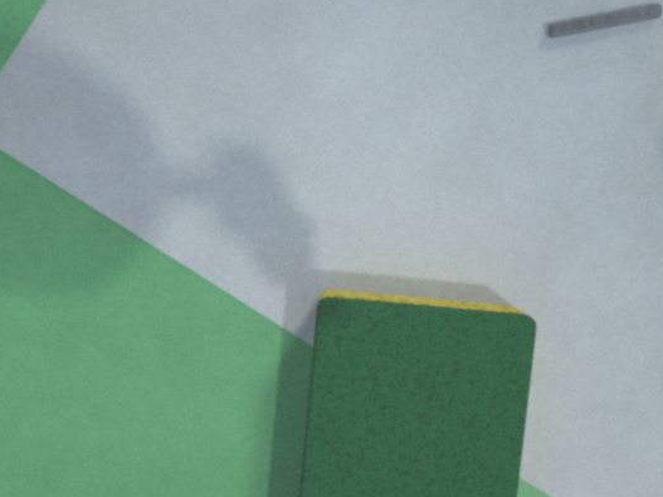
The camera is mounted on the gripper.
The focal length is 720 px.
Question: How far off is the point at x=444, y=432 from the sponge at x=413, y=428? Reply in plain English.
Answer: The real-world distance between the sponge at x=413, y=428 and the point at x=444, y=432 is approximately 1.0 cm.

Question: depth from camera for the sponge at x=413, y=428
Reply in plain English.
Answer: The estimated depth of the sponge at x=413, y=428 from the camera is 22.0 cm.

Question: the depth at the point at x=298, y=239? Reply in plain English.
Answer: The point at x=298, y=239 appears at a camera distance of 24.2 cm.

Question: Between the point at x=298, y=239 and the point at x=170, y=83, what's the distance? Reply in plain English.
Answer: Taking depth into account, the point at x=298, y=239 and the point at x=170, y=83 are 6.5 cm apart.

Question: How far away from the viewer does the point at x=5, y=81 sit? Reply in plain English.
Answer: The estimated depth of the point at x=5, y=81 from the camera is 24.1 cm.

